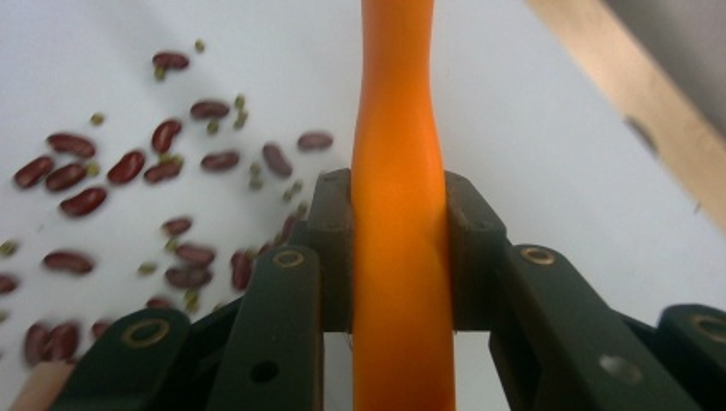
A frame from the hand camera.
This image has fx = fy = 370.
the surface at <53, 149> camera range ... 0.15 m
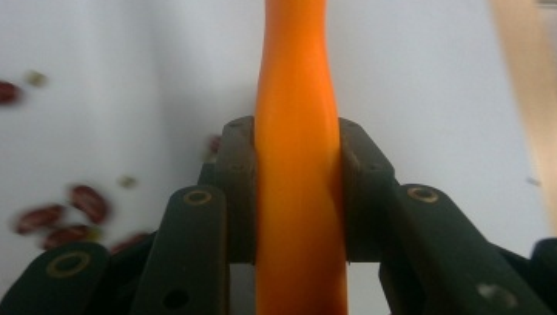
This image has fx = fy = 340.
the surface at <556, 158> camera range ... 0.27 m
